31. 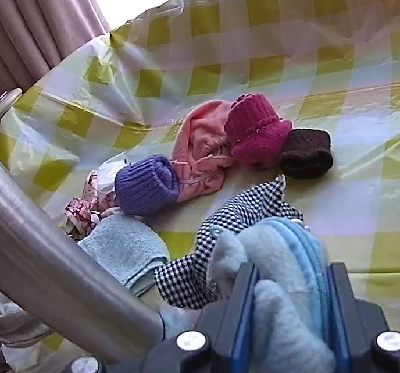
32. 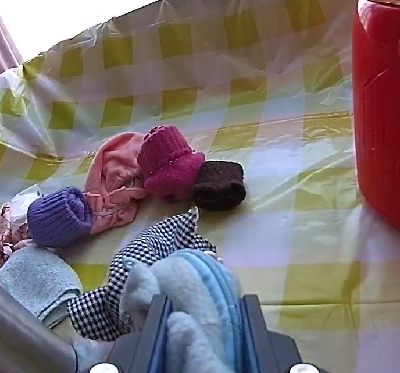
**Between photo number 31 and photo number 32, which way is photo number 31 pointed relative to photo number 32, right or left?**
Left

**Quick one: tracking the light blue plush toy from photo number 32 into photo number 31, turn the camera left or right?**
Right

